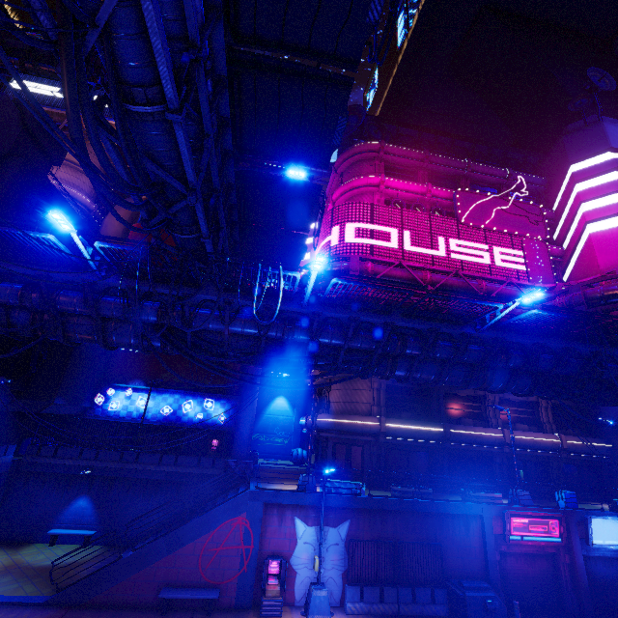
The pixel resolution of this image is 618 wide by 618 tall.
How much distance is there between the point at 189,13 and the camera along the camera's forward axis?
272 inches

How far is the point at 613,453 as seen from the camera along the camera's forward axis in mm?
25250

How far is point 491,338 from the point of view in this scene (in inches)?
532

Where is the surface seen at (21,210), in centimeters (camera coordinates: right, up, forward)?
(-1938, 661, 2084)

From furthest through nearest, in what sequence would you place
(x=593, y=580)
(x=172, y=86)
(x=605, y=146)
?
(x=605, y=146), (x=593, y=580), (x=172, y=86)

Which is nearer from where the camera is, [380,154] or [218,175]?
[218,175]

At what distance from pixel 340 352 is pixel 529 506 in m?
15.2

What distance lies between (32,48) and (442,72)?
196 feet

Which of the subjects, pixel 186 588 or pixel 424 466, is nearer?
pixel 186 588

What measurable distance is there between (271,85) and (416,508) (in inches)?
813

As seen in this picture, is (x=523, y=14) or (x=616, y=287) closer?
(x=616, y=287)

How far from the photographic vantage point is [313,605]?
1368 centimetres

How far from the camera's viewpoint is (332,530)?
1573 cm

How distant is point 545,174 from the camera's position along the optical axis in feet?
117

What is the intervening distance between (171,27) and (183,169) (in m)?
3.23

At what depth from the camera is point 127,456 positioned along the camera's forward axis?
67.6 feet

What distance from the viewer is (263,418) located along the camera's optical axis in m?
34.9

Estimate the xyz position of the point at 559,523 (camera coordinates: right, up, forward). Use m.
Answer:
(13.98, -11.98, 17.23)

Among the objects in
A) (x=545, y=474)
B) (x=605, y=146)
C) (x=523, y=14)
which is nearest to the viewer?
(x=545, y=474)

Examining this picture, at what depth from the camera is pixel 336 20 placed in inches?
360

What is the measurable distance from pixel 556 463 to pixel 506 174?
96.3 feet

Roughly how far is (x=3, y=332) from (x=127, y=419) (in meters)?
17.1

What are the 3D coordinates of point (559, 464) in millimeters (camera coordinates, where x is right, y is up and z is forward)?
(20083, -12499, 24766)
